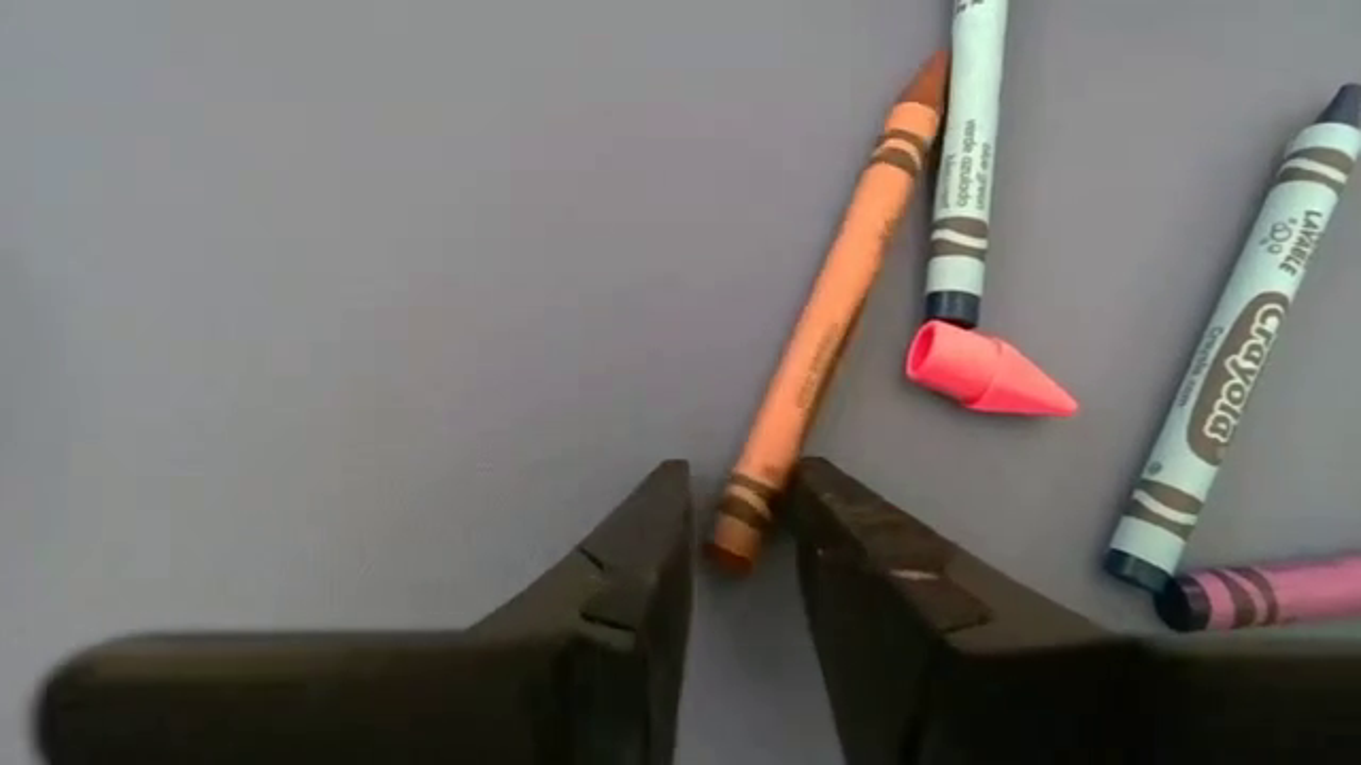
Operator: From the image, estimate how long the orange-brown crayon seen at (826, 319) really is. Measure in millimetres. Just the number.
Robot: 93
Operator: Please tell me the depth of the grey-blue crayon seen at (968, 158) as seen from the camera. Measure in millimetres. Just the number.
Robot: 109
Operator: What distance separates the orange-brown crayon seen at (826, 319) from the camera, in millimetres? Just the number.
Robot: 107
